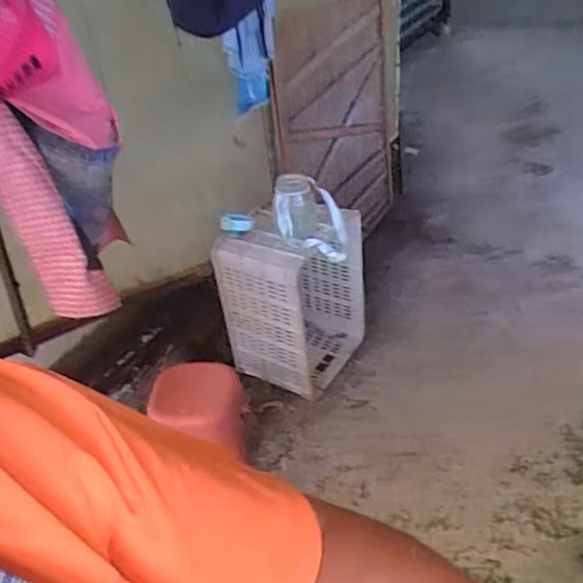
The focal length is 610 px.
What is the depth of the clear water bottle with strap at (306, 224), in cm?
149.2
